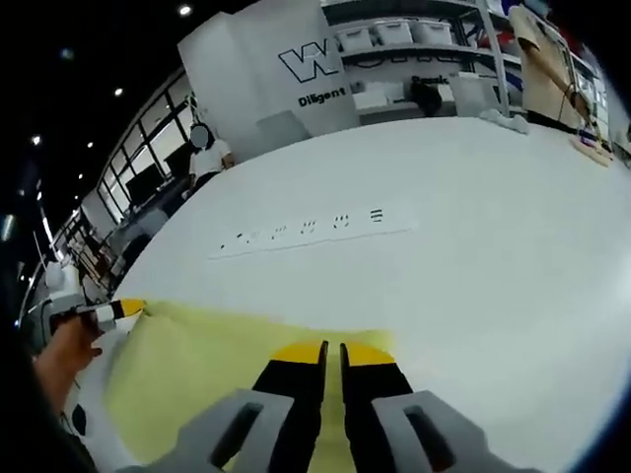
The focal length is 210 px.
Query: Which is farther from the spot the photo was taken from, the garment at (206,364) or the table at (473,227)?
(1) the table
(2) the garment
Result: (1)
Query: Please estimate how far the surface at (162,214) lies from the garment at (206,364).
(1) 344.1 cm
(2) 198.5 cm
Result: (2)
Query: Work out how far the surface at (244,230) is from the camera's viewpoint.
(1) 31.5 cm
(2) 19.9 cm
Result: (1)
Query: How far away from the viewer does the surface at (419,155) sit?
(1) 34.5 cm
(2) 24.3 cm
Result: (1)
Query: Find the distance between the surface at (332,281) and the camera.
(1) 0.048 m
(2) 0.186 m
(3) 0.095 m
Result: (2)
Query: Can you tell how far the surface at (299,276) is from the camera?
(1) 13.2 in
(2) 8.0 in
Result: (2)
